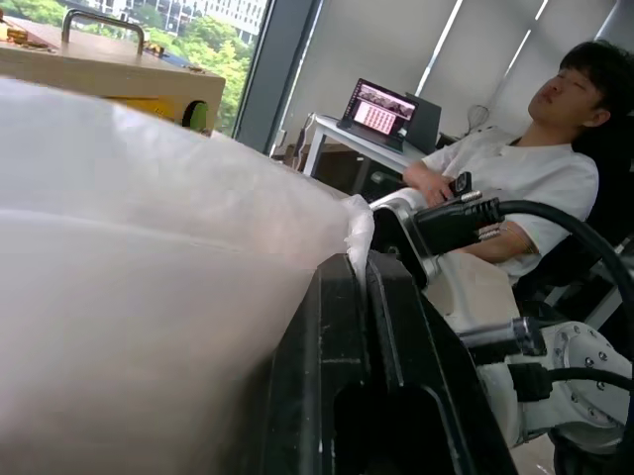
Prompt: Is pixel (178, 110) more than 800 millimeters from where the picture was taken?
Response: no

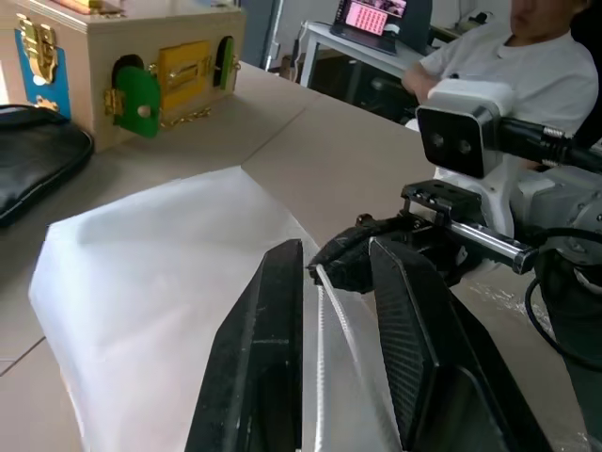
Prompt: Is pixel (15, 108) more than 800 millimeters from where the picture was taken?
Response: no

